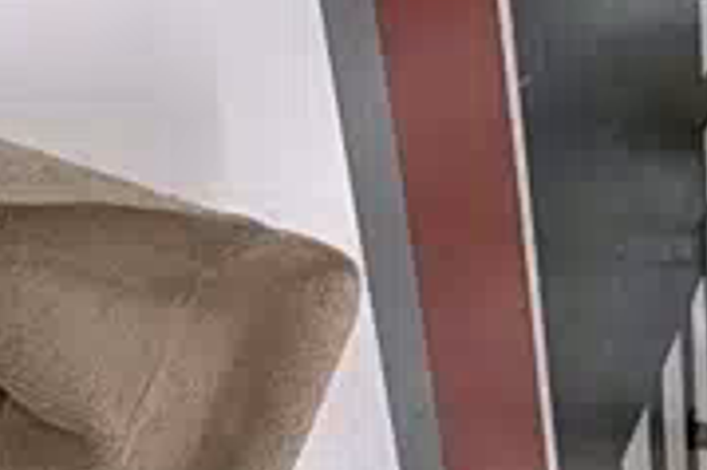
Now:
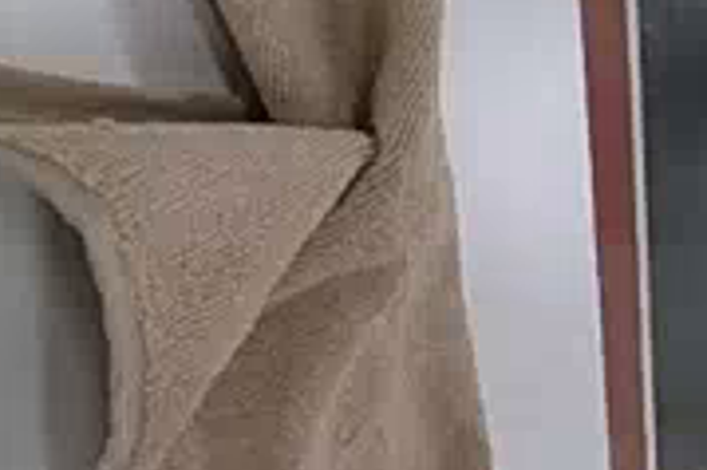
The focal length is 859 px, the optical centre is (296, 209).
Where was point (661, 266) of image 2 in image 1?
[554, 308]
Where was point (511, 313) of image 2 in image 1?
out of view
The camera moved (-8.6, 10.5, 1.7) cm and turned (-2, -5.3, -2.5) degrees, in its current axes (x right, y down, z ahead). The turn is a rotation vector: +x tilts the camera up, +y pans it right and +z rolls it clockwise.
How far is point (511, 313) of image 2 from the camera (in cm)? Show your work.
In image 1: out of view, so can't triangulate
Estimated depth ≈ 48.2 cm
